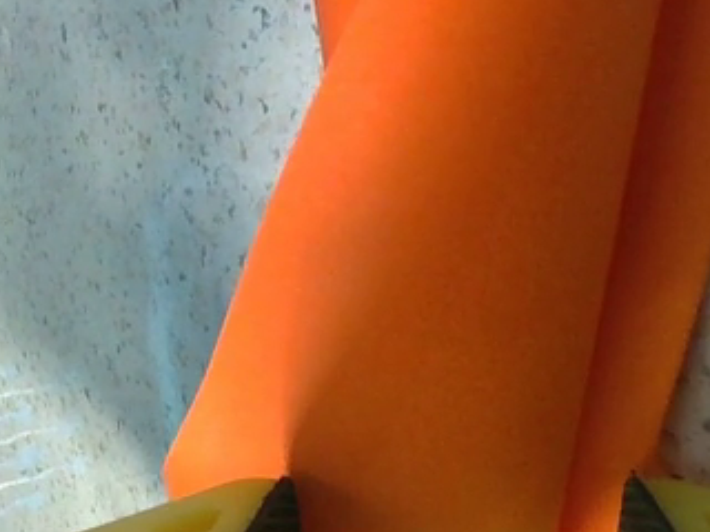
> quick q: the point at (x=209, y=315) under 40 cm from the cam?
Yes.
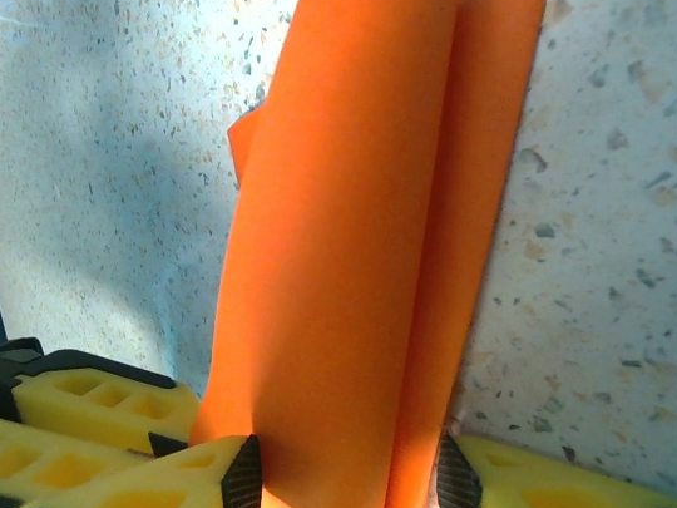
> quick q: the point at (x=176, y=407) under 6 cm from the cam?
No.
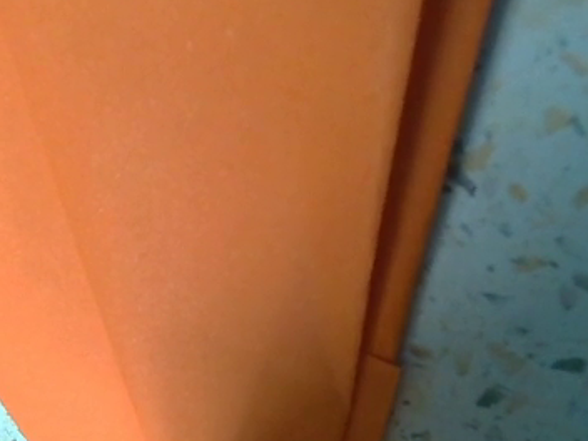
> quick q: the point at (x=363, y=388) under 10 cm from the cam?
Yes.
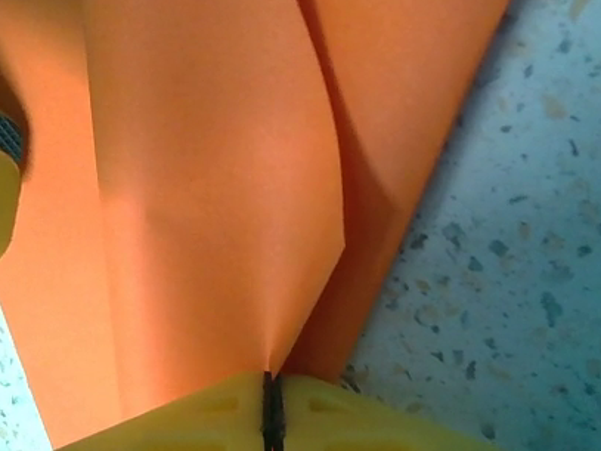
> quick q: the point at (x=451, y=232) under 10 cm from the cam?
Yes.
